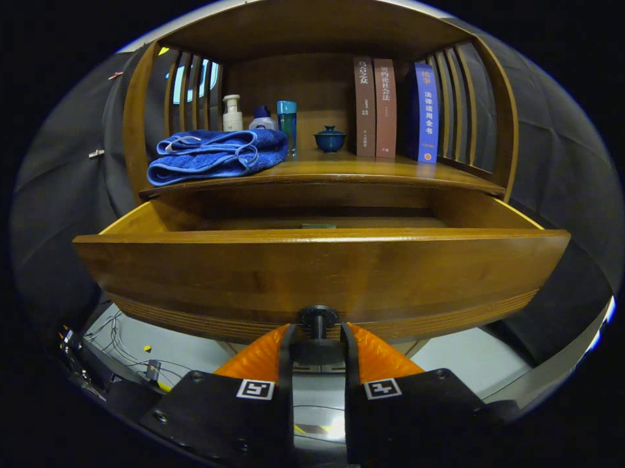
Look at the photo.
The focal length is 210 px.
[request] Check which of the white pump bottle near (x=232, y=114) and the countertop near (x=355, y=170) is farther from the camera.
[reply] The white pump bottle is more distant.
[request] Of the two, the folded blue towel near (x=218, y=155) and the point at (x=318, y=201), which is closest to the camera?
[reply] Should be the folded blue towel near (x=218, y=155).
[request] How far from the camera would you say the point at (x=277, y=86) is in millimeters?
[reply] Somewhere near 427mm.
